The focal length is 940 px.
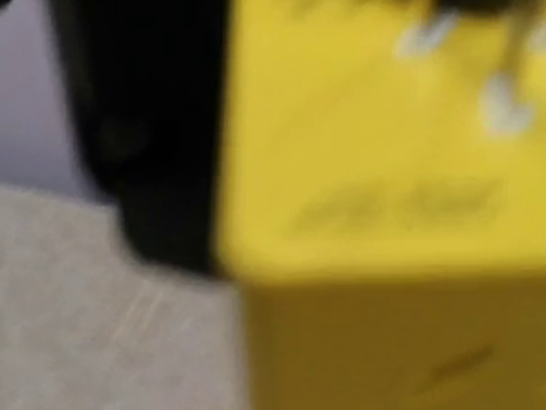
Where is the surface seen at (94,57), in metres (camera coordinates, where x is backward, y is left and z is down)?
(-0.169, 0.033, -0.027)

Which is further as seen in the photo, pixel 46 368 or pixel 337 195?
pixel 46 368

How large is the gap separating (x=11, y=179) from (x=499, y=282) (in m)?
0.85

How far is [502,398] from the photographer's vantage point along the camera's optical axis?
0.10m

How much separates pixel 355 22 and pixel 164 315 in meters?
0.71

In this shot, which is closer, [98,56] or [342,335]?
[342,335]

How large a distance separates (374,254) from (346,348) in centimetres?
1.1

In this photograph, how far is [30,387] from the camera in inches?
24.23

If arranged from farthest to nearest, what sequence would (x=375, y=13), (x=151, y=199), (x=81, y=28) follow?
(x=151, y=199), (x=81, y=28), (x=375, y=13)

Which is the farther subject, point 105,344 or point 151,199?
point 105,344

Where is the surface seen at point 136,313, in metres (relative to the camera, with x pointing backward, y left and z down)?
(-0.780, 0.113, 0.091)

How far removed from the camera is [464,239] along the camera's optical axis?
0.09 metres

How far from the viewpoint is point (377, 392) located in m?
0.10

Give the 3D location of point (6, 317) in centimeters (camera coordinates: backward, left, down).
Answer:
(-67.1, 19.4, 8.3)

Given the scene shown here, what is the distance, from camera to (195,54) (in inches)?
7.08

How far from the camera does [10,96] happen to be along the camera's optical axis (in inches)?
33.13

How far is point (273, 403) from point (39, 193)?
0.81 m

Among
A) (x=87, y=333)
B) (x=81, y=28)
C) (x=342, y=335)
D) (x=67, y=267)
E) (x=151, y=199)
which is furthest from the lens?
(x=67, y=267)

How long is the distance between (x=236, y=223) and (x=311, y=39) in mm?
29

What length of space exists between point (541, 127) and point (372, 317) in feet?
0.09

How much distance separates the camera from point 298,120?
103 mm

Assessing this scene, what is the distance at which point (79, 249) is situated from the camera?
82.7cm

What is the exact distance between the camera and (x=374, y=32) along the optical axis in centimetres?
11.2
